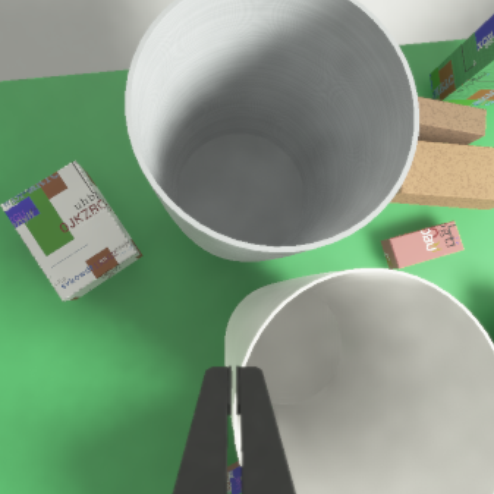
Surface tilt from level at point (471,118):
0 deg
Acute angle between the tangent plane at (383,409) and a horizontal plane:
88 deg
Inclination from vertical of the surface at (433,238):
90 deg
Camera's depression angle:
82 deg
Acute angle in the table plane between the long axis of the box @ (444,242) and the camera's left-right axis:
16 deg
